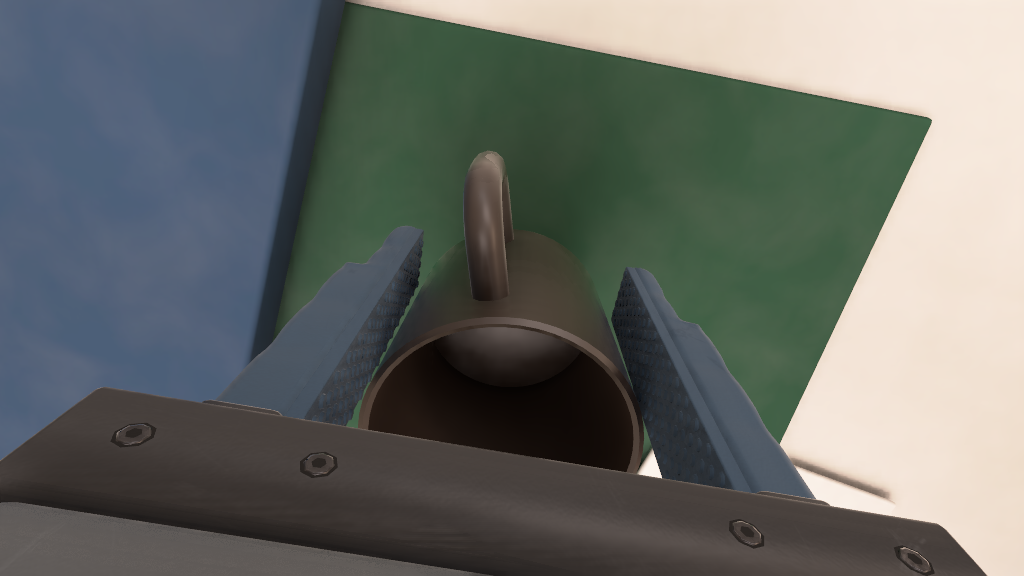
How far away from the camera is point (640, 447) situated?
0.504 ft

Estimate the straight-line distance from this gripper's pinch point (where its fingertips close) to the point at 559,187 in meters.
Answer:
0.084

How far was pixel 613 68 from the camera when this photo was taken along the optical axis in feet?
0.823

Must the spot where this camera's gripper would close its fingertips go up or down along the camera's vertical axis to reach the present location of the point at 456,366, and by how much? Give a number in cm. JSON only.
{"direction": "down", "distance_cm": 4.1}

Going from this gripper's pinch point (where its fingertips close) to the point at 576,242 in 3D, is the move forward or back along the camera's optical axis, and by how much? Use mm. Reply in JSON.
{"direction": "forward", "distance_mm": 77}

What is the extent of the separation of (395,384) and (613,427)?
0.077 meters

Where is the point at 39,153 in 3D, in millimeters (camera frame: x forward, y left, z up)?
(237, 213, 61)

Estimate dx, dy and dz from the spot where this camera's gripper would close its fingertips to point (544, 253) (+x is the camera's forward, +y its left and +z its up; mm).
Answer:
(-11, -9, 8)

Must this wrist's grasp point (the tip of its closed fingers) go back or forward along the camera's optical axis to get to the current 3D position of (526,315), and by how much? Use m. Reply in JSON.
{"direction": "back", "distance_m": 0.067}

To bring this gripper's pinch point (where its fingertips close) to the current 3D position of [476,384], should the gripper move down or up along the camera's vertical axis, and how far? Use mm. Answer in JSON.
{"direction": "down", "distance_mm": 50}

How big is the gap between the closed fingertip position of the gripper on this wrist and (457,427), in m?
0.067

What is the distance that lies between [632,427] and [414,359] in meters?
0.095

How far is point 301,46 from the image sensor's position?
0.218 metres

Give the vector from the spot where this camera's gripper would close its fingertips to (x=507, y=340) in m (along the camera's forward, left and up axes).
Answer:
(0.031, 0.005, -0.029)

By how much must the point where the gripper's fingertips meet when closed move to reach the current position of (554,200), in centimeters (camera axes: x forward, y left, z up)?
(6.8, -1.9, 4.1)

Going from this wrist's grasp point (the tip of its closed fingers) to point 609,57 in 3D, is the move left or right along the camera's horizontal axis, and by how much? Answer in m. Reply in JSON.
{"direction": "right", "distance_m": 0.043}

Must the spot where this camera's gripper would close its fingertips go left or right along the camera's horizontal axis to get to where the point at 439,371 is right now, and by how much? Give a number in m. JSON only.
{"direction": "left", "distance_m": 0.035}

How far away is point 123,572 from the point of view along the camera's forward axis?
0.169ft

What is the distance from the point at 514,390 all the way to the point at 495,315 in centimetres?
11.4

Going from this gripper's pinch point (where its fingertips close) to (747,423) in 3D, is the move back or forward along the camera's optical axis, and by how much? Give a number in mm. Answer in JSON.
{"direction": "back", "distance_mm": 91}
